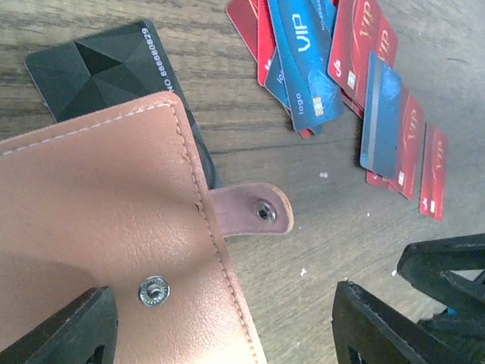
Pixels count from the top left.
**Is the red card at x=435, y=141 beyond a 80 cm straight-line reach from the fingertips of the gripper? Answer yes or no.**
no

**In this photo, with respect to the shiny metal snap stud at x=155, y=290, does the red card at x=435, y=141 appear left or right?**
right

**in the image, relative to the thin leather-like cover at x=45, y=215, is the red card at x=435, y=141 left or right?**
right

